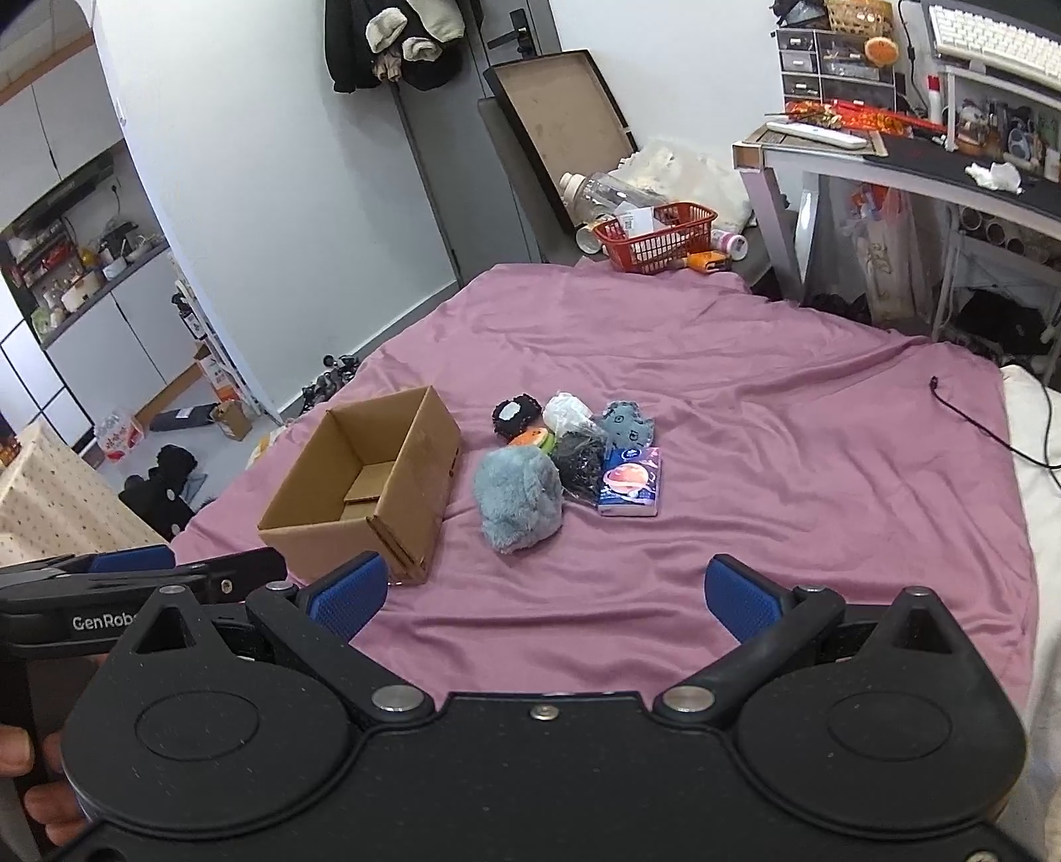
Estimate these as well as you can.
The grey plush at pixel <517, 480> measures 7.2 centimetres across.
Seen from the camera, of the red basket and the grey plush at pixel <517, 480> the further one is the red basket.
